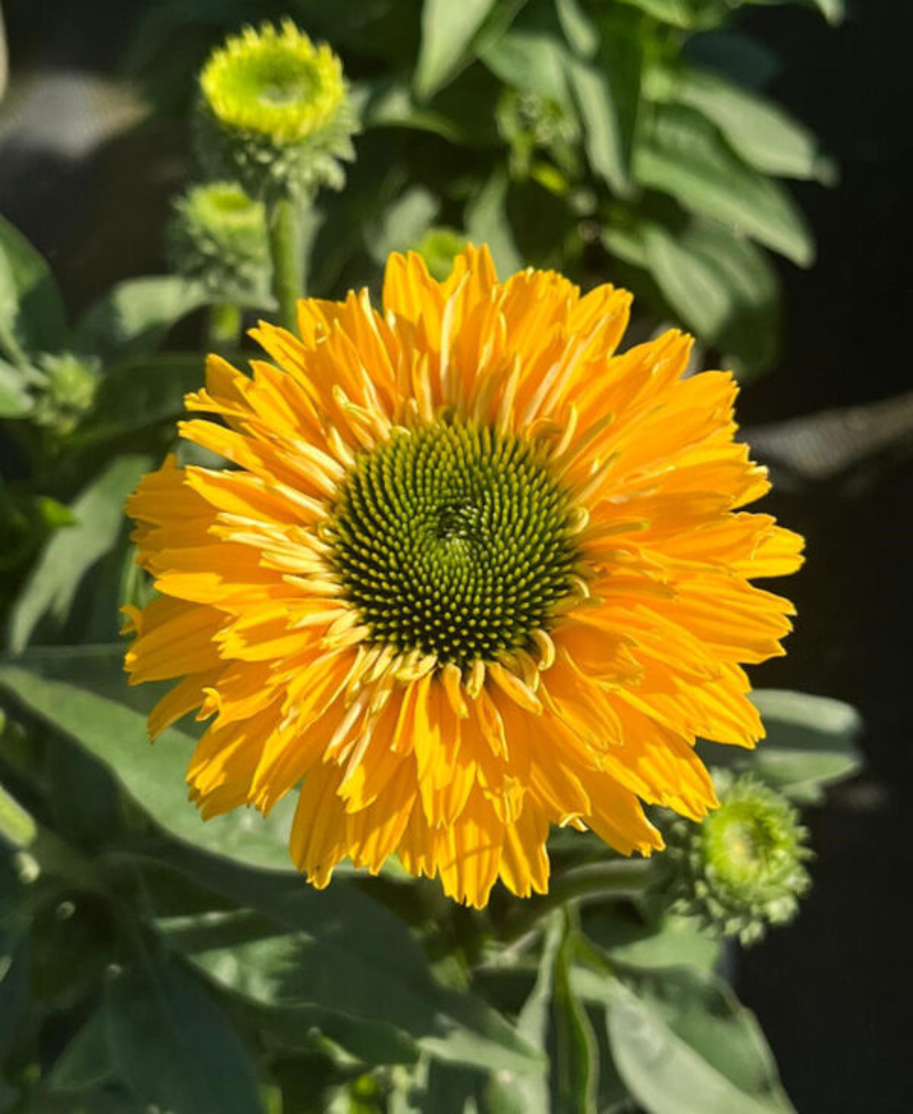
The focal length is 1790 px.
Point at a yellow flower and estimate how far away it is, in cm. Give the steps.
Pixel: (460, 576)
Endpoints: (127, 662), (766, 489)
Apparent span = sqrt((766 - 127)**2 + (662 - 489)**2) = 662 px
Physical span ~ 8.1 cm
Distance from the camera = focal length * physical span / apparent span = 1790 * 8.1 / 662 = 21.9 cm
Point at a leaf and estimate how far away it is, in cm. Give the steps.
Pixel: (347, 965)
Endpoints: (155, 856), (539, 1066)
Apparent span = sqrt((539 - 155)**2 + (1066 - 856)**2) = 438 px
Physical span ~ 6.1 cm
Distance from the camera = focal length * physical span / apparent span = 1790 * 6.1 / 438 = 24.9 cm
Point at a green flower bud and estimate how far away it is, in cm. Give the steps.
Pixel: (274, 113)
Endpoints: (250, 28), (299, 195)
Apparent span = sqrt((299 - 250)**2 + (195 - 28)**2) = 174 px
Physical span ~ 2.5 cm
Distance from the camera = focal length * physical span / apparent span = 1790 * 2.5 / 174 = 25.7 cm
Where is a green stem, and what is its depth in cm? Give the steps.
Pixel: (286, 259)
Endpoints: (283, 198), (289, 327)
Apparent span = sqrt((289 - 283)**2 + (327 - 198)**2) = 129 px
Physical span ~ 2.0 cm
Distance from the camera = focal length * physical span / apparent span = 1790 * 2.0 / 129 = 27.8 cm
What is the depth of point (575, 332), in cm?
21.9
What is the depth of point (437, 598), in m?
0.231
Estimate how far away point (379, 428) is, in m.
0.230
